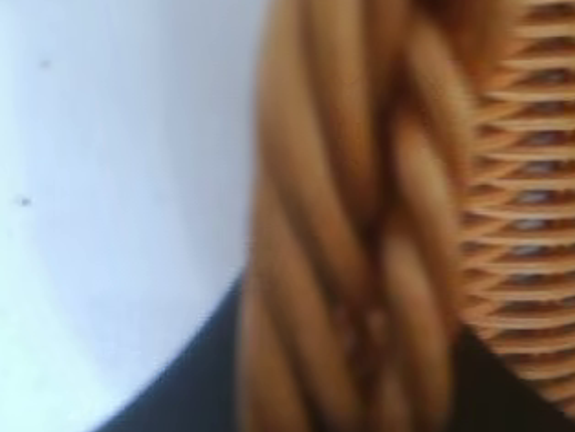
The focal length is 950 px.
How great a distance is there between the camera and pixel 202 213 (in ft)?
0.558

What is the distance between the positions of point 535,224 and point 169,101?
66mm

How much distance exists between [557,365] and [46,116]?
10.2 cm

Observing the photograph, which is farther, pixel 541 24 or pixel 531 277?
pixel 531 277

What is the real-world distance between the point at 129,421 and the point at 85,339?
9.8 cm

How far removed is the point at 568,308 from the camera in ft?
0.566

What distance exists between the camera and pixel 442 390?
0.279ft

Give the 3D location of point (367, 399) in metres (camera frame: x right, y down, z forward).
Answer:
(0.007, 0.017, 0.089)

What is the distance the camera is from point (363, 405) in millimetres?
89

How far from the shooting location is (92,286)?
172 mm

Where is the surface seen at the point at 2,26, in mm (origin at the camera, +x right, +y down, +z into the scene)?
(-44, -30, 148)

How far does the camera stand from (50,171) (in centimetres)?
16.1

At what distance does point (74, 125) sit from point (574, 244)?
0.291 feet

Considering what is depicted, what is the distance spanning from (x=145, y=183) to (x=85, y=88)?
0.020m

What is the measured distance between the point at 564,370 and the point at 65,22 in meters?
0.109

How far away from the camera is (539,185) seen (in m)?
0.160

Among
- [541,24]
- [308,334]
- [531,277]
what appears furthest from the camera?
[531,277]

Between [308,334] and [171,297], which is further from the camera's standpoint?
[171,297]

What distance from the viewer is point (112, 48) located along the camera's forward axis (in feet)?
0.503

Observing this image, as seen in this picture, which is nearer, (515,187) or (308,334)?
(308,334)

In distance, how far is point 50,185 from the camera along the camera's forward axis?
0.530 feet

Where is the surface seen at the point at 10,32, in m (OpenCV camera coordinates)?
(-0.043, -0.029, 0.149)

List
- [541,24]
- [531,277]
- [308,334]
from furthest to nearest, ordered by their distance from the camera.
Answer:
[531,277], [541,24], [308,334]
